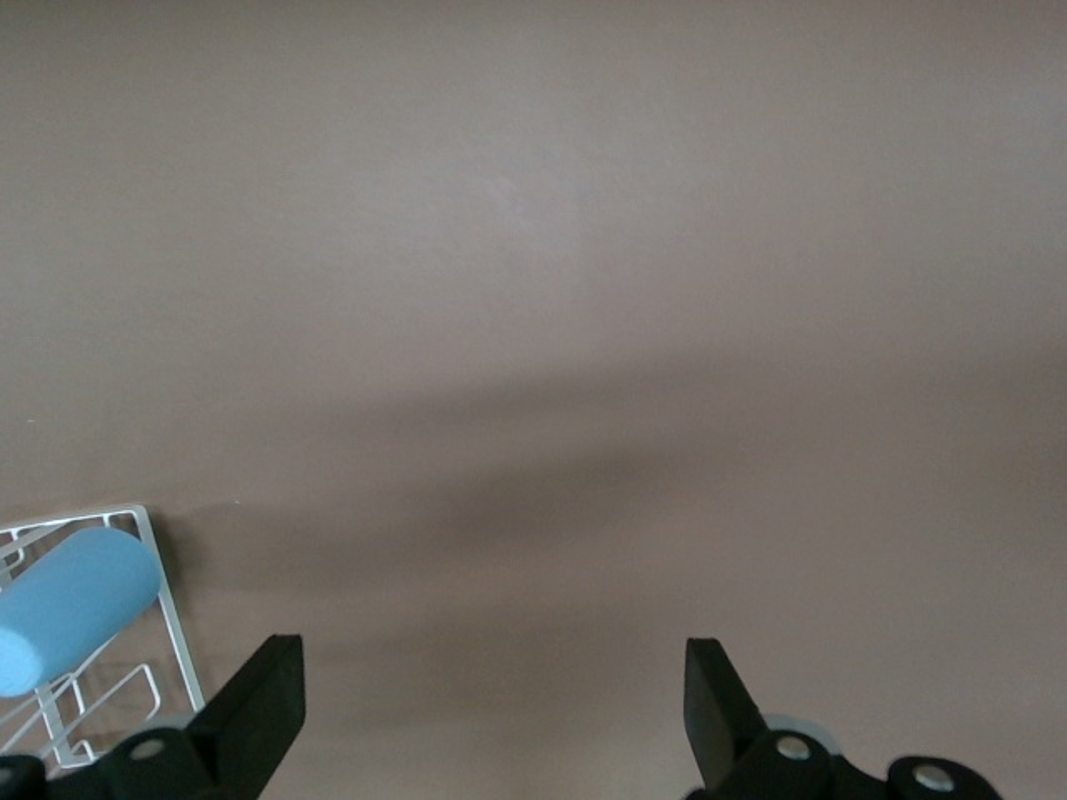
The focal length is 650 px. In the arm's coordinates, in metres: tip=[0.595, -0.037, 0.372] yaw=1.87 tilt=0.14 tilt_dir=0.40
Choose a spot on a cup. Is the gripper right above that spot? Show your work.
Cup: pixel (70, 604)
Where the gripper would land: (518, 382)
Gap right in the picture ≈ -0.318 m
Gap up in the picture ≈ -0.132 m
Picture right, in the arm's axes = (cos(yaw), sin(yaw)) = (cos(1.87), sin(1.87)) = (-0.295, 0.956)
Picture up, in the arm's axes = (-sin(yaw), cos(yaw)) = (-0.956, -0.295)
Move = gap right × picture right + gap up × picture up = -0.318 × (-0.295, 0.956) + (-0.132) × (-0.956, -0.295) = (0.220, -0.265) m
Target = tip + move = (0.595, -0.037) + (0.220, -0.265) = (0.815, -0.302) m
Length of the move = √(0.220² + (-0.265)²) = 0.344 m
Lined up (within 0.02 m)? 0.344 ≥ 0.02, so no
